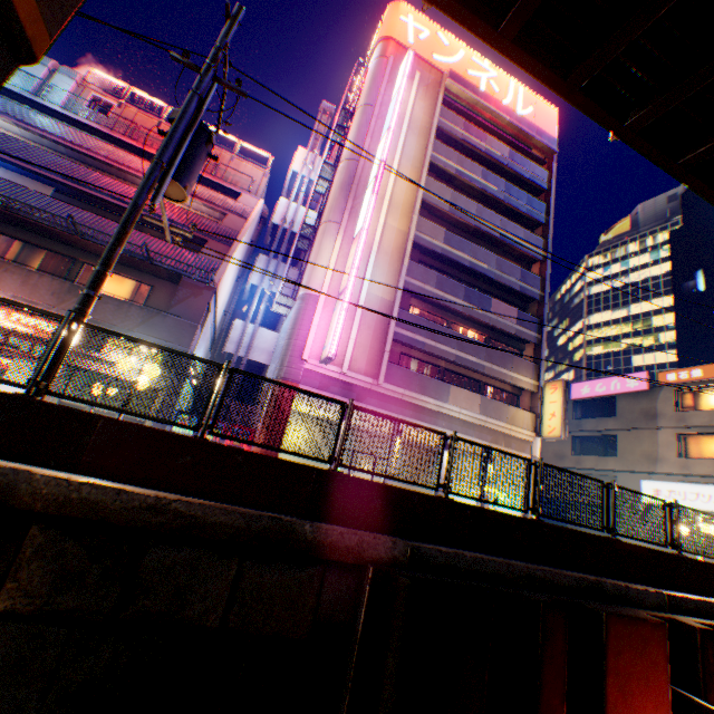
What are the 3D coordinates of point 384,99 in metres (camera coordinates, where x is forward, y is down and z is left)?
(22.66, -16.32, -1.73)

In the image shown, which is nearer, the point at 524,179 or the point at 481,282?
the point at 481,282

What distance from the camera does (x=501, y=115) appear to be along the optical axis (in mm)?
25797

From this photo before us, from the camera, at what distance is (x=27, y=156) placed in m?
15.9

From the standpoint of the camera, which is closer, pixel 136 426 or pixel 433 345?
pixel 136 426

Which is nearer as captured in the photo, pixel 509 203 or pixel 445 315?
pixel 445 315

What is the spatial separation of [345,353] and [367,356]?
1260 mm

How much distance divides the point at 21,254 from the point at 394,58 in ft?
80.2

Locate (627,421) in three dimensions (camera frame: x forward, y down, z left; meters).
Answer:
(26.16, 4.70, -19.82)

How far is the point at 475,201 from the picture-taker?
25.4 m

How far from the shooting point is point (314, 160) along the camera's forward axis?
2517 centimetres

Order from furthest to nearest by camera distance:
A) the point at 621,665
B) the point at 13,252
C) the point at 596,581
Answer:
the point at 13,252 > the point at 596,581 > the point at 621,665

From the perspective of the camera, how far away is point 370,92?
886 inches

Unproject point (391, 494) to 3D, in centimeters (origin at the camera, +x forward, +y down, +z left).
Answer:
(596, 230, -57)

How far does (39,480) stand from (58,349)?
6.67 feet

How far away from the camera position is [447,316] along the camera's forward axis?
22.1 m

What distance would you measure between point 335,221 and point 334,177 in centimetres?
419

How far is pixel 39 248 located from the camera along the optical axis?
47.5ft

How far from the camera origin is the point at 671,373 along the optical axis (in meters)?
24.4

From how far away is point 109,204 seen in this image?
17.0 metres

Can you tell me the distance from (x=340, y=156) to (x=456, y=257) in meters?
9.50

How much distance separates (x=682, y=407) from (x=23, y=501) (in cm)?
3226

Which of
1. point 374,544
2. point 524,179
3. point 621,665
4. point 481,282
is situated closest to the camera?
point 374,544
